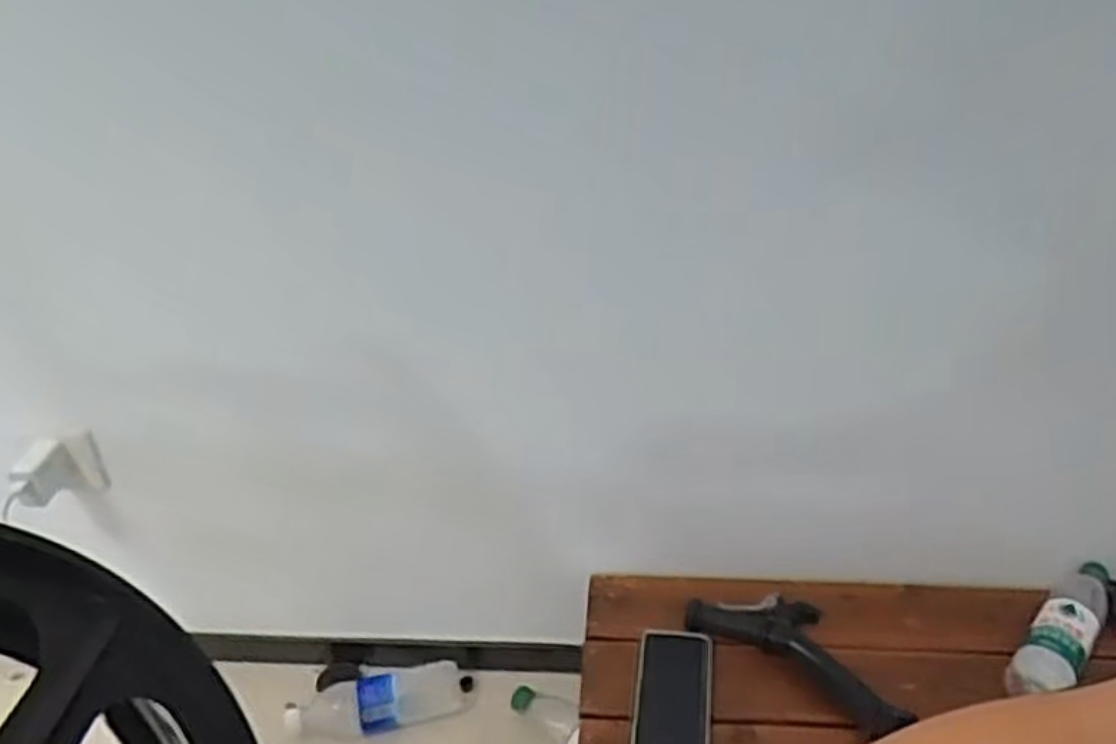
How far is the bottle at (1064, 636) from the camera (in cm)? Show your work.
Opposite edges: (1094, 561), (1028, 694)
Physical span ~ 17.2 cm
Apparent span = sqrt((1094 - 1028)**2 + (694 - 561)**2) = 148 px
Focal length ~ 880 px
Depth = focal length * physical span / apparent span = 880 * 17.2 / 148 = 102.3 cm
